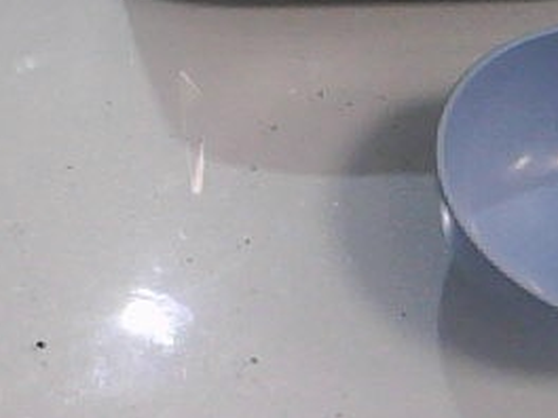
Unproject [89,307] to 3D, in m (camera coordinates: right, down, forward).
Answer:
(-0.071, 0.037, 0.383)

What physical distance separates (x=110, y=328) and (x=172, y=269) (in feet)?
0.113

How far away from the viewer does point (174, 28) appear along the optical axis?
18.68 inches

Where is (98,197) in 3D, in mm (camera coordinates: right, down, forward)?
(-73, -5, 415)

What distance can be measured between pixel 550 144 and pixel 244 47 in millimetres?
139

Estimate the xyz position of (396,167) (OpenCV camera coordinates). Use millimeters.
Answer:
(48, -17, 431)

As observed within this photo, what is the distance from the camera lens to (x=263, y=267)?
1.305ft

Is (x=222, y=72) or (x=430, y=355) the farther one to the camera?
(x=222, y=72)

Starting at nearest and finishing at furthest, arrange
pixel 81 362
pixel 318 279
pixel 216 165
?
pixel 81 362 → pixel 318 279 → pixel 216 165

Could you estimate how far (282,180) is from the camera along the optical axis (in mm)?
424

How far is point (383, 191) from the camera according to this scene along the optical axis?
423 mm

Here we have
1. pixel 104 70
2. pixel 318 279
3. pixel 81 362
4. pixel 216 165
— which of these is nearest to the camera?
pixel 81 362

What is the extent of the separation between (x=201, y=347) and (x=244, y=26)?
0.550ft

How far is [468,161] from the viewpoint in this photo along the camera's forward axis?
398 millimetres

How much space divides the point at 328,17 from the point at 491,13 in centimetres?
7.3

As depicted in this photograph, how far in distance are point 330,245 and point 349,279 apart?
17 millimetres

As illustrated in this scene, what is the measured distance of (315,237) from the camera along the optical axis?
0.408 meters

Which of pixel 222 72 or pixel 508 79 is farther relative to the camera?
pixel 222 72

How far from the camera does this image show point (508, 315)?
391 mm

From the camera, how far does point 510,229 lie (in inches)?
16.14

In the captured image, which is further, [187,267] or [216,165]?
[216,165]

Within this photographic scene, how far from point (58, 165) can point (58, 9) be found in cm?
9.3

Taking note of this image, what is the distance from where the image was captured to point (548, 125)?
0.417 metres
